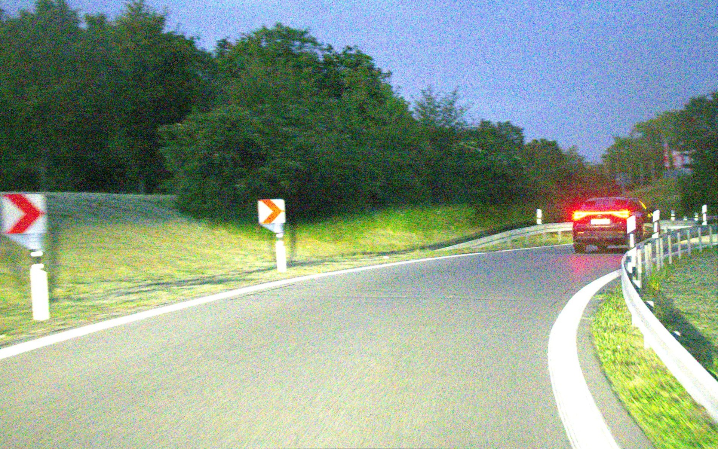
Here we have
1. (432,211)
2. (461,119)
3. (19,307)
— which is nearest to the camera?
(19,307)

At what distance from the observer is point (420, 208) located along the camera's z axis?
157 ft

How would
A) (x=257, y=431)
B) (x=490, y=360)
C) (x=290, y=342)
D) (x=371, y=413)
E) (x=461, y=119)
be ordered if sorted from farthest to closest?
(x=461, y=119) > (x=290, y=342) > (x=490, y=360) > (x=371, y=413) > (x=257, y=431)

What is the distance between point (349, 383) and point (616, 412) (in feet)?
7.95

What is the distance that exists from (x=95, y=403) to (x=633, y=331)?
313 inches

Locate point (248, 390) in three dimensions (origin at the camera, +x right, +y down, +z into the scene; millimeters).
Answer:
(-903, 1413, 10717)

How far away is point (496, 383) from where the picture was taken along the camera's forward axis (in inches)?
445

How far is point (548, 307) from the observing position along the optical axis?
19.6m

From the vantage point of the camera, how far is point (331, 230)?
40.2 meters

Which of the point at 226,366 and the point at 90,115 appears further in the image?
the point at 90,115

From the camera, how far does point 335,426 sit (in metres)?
8.95

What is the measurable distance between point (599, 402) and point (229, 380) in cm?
320

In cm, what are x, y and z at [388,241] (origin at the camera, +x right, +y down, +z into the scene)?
(110, 71, 4364)

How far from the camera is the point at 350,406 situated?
9.85 meters

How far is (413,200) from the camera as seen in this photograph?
157 feet

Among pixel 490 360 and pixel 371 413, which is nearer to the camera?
pixel 371 413

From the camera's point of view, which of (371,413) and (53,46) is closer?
(371,413)

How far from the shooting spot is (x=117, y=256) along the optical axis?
2688cm

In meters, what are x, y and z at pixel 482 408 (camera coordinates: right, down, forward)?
(0.97, 1.44, 9.86)

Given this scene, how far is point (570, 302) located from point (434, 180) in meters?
35.2

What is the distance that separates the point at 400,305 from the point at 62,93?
22112 mm

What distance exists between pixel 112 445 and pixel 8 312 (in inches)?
419

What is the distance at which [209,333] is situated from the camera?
1525 centimetres
